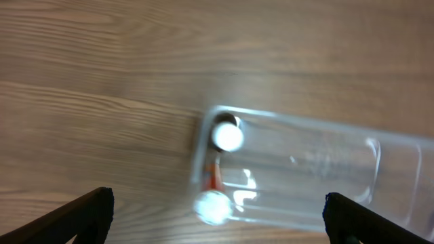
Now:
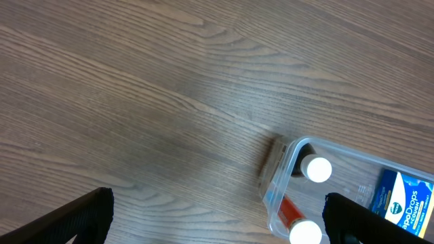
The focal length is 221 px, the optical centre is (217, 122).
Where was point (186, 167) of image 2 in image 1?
[129, 168]
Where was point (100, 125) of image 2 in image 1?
[33, 144]
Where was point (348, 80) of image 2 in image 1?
[276, 43]
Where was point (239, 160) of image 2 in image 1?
[181, 150]
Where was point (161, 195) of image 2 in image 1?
hidden
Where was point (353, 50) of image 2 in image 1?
[274, 12]
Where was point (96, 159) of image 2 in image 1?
[37, 180]
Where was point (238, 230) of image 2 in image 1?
[199, 221]
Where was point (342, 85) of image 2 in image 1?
[270, 49]
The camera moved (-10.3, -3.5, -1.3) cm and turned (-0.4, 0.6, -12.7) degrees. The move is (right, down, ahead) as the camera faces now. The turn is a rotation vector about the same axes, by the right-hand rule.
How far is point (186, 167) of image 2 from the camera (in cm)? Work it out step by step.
In image 1: (129, 168)
Lens distortion: small
With the camera's turn undone = (129, 168) rotated by (0.4, -0.6, 12.7) degrees = (119, 146)
Shift in x = 119 - 186 = -67 px
Pixels from centre = 119 - 217 = -98 px
Depth = (focal length · move right - pixels from centre · move ahead) / shift = (221 · (-10.3) - (-98) · (-1.3)) / (-67) = (-2276.3 - 127.4) / (-67) = -2403.7 / (-67) = 35.9 cm
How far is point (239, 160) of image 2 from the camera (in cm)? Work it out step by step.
In image 1: (181, 150)
Lens distortion: small
With the camera's turn undone = (181, 150) rotated by (0.4, -0.6, 12.7) degrees = (174, 140)
Shift in x = 174 - 239 = -65 px
Pixels from centre = 174 - 217 = -43 px
Depth = (focal length · move right - pixels from centre · move ahead) / shift = (221 · (-10.3) - (-43) · (-1.3)) / (-65) = (-2276.3 - 55.9) / (-65) = -2332.2 / (-65) = 35.9 cm
